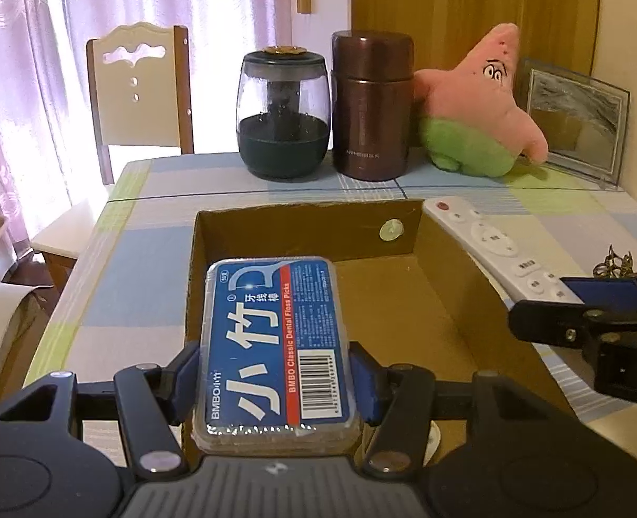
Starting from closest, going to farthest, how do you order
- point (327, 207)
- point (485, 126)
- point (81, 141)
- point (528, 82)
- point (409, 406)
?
point (409, 406)
point (327, 207)
point (485, 126)
point (528, 82)
point (81, 141)

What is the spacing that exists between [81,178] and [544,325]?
5.261 feet

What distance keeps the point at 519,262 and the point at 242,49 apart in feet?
4.33

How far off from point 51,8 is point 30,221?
3.092 feet

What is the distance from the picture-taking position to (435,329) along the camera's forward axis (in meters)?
0.31

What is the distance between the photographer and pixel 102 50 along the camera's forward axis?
3.135 ft

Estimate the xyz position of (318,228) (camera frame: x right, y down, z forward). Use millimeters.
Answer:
(0, -28, 356)

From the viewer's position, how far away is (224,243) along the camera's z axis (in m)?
0.34

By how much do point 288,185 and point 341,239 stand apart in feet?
0.54

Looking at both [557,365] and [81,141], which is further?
[81,141]

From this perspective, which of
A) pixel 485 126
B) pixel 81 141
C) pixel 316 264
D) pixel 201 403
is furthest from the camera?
pixel 81 141

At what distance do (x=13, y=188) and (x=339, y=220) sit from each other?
1.64 m

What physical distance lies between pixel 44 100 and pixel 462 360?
5.073ft

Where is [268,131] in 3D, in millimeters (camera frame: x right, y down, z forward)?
(-61, -162, 479)

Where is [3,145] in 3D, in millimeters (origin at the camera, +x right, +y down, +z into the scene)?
(-1268, -467, 1169)

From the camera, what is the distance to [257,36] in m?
1.20

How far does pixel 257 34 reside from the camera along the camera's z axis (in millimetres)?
1193

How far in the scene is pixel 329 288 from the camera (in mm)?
154

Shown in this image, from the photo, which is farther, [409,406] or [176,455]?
[409,406]

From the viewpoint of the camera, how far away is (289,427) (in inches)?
4.45

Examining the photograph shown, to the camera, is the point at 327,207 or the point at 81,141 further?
the point at 81,141

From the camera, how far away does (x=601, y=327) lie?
0.11 meters

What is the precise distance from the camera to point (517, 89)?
56.5 centimetres
